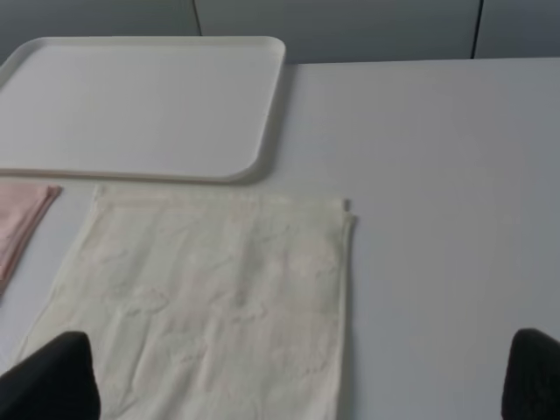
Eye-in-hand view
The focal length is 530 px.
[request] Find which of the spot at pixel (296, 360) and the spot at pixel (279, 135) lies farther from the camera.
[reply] spot at pixel (279, 135)
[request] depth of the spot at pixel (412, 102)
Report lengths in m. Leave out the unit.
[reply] 0.583
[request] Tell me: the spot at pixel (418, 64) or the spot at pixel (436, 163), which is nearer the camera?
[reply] spot at pixel (436, 163)
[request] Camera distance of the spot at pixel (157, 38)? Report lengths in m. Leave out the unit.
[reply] 0.723
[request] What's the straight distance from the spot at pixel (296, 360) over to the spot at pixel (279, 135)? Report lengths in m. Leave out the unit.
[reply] 0.260
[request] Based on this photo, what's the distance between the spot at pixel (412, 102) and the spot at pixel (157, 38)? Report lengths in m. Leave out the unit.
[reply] 0.358
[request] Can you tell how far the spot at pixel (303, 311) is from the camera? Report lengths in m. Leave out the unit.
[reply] 0.419
